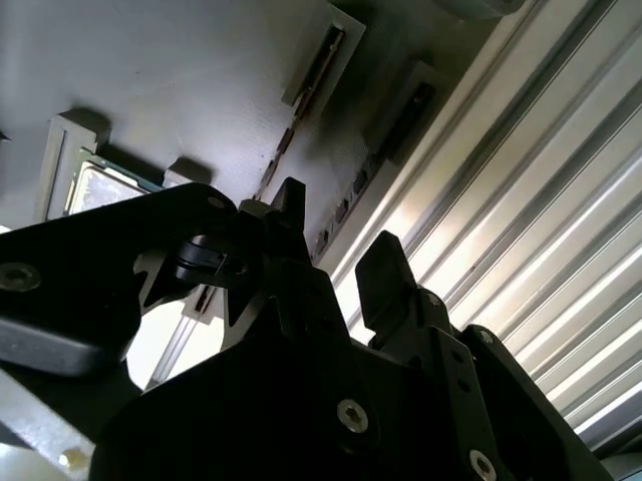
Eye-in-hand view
Looking through the camera, point x=548, y=368 is about 23.8cm away.
The estimated depth of point x=539, y=315 from the camera is 21.9cm.
The distance from the camera to point x=158, y=150 comes out to 17.2cm.
